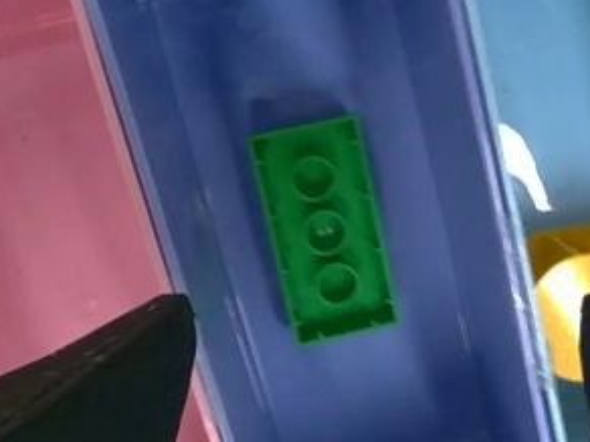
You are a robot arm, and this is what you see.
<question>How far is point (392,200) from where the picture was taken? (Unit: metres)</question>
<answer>The depth is 0.240 metres.</answer>
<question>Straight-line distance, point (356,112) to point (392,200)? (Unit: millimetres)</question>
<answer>Around 29 millimetres.</answer>
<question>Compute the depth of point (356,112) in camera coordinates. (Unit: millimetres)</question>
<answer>That's 235 millimetres.</answer>
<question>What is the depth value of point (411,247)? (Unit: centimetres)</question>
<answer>Point (411,247) sits about 24.3 centimetres away.</answer>
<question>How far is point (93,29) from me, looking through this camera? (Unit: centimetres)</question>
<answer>The camera is 16.3 centimetres from point (93,29).</answer>
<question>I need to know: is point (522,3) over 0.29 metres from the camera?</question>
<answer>no</answer>
